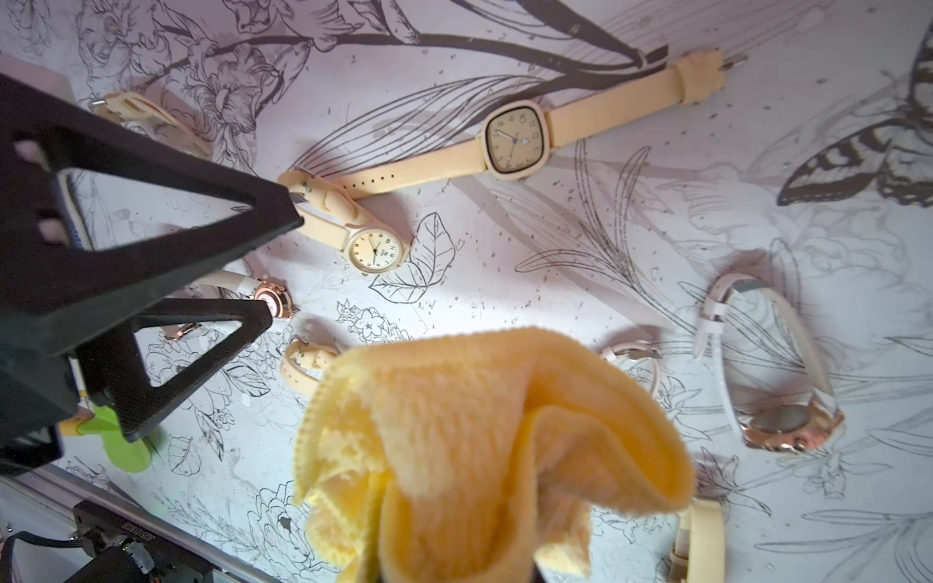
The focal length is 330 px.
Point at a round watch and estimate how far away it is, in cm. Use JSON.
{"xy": [367, 241], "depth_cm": 19.8}
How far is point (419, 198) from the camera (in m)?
0.195
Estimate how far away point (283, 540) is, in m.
0.306
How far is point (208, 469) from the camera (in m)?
0.314
